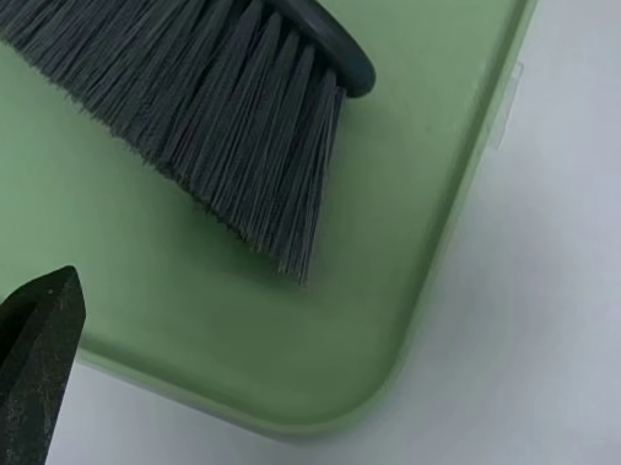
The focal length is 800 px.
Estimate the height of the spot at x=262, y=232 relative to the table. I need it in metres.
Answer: Around 0.047 m
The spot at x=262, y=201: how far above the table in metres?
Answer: Around 0.047 m
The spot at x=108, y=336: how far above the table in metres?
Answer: Around 0.000 m
